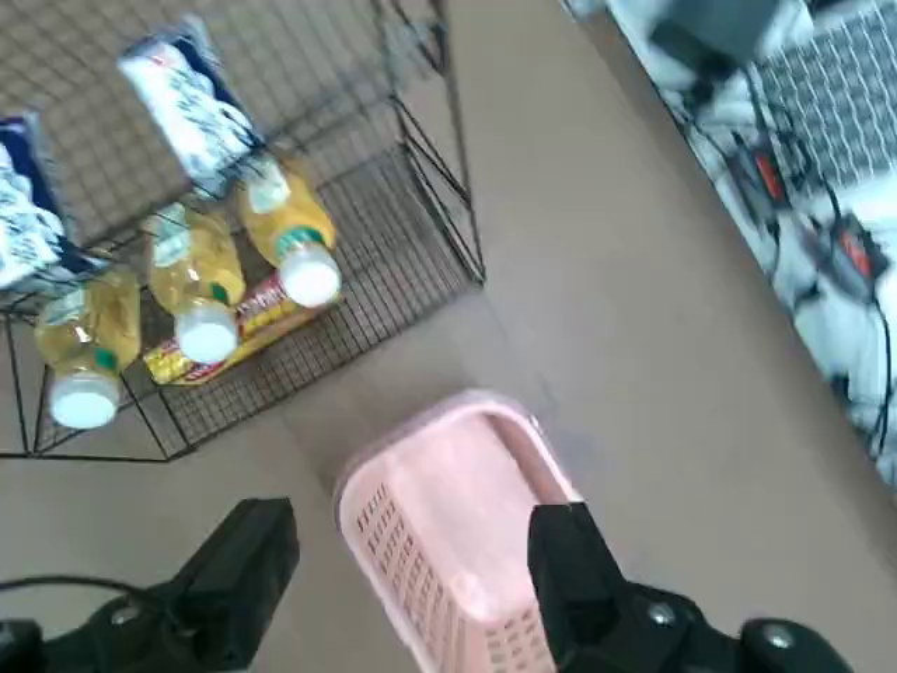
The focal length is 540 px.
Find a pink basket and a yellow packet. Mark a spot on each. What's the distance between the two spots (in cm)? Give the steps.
Pink basket: pixel (435, 505), depth ≈ 63.6 cm
Yellow packet: pixel (266, 314), depth ≈ 55.7 cm
Gap in the image plane ≈ 27.8 cm
Depth gap = 63.6 - 55.7 = 7.9 cm
Total distance = √(gap in the image plane² + depth gap²) = √(27.8² + 7.9²) = 28.9 cm
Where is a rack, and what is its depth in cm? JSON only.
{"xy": [325, 76], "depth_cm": 64.6}
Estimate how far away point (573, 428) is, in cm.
64.8
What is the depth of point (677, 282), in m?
0.653
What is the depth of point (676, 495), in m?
0.649
